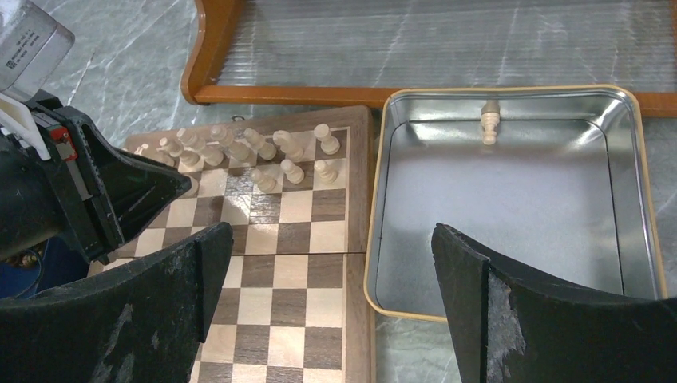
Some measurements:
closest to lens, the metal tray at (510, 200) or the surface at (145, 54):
metal tray at (510, 200)
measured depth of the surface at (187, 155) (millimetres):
357
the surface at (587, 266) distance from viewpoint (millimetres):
262
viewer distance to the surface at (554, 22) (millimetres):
344
